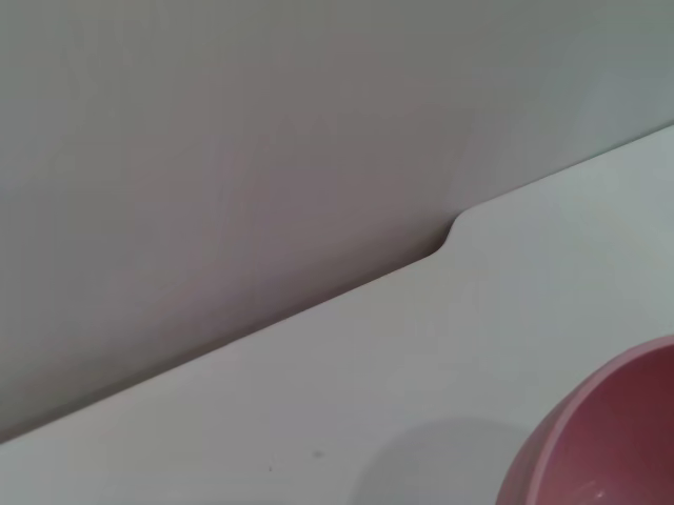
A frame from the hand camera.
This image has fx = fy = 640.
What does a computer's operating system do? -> It manages the computer's hardware and lets other programs run.
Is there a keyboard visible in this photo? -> No, there is no keyboard in view.
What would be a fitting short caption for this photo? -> Pink bowl-like object on a white surface
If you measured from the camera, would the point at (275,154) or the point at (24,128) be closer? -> the point at (24,128)
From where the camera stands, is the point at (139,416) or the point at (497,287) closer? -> the point at (139,416)
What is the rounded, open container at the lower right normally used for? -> Holding food or small items
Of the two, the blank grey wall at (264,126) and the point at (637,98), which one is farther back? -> the point at (637,98)
